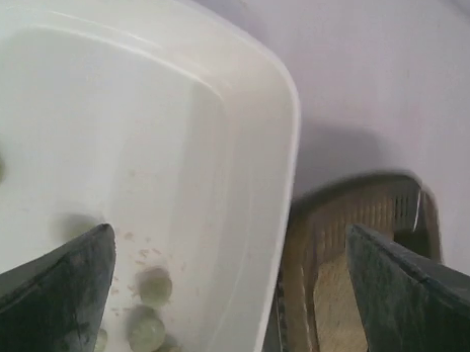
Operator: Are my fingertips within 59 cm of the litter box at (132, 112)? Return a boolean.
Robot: True
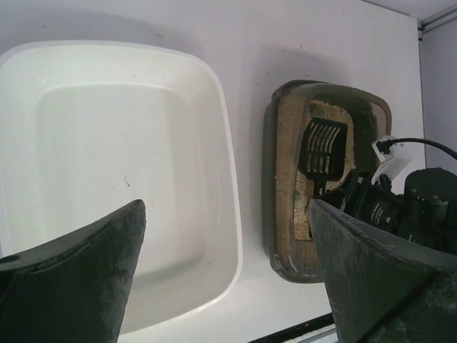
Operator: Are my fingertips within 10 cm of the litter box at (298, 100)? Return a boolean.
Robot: False
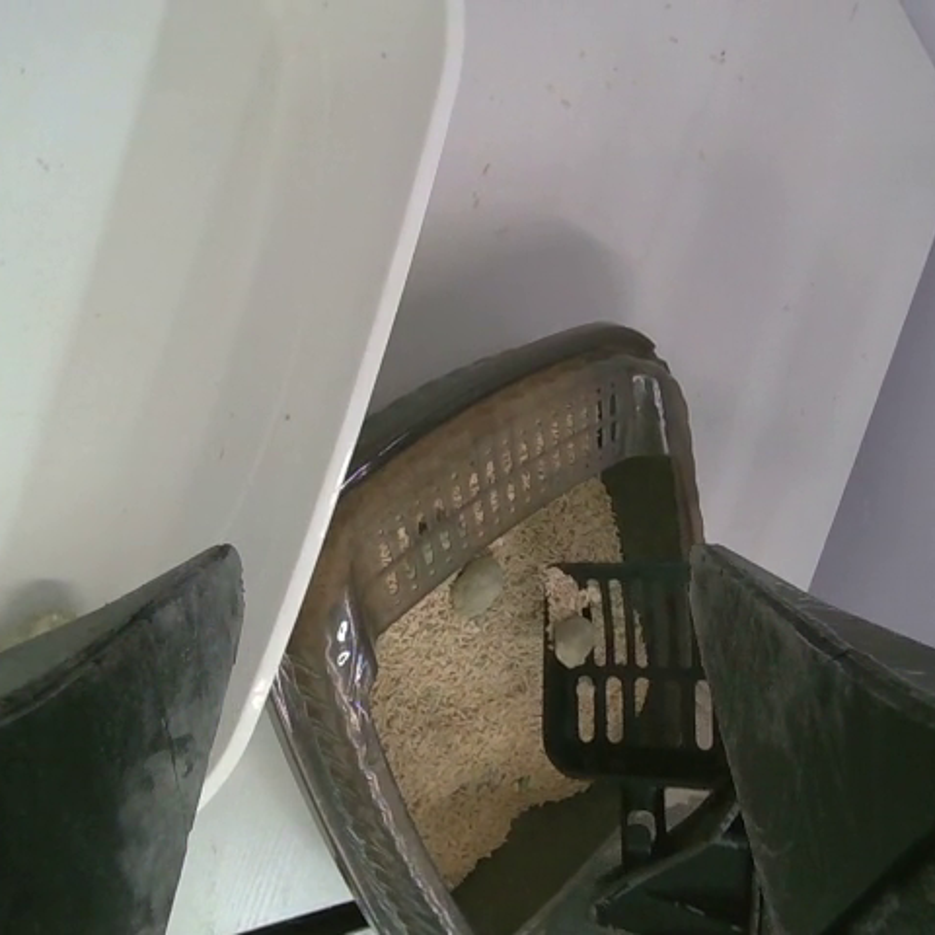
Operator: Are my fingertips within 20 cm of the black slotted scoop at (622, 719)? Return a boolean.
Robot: False
